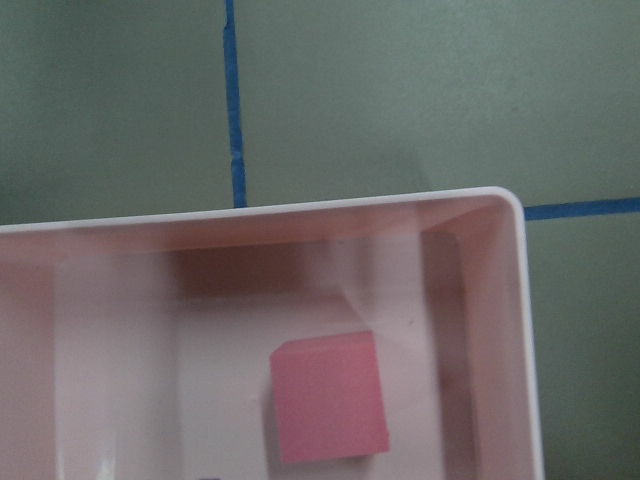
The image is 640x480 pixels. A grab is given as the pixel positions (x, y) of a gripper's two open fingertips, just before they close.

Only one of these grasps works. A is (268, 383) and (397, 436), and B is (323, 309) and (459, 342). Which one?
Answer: A

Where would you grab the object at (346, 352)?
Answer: [[267, 398], [398, 382]]

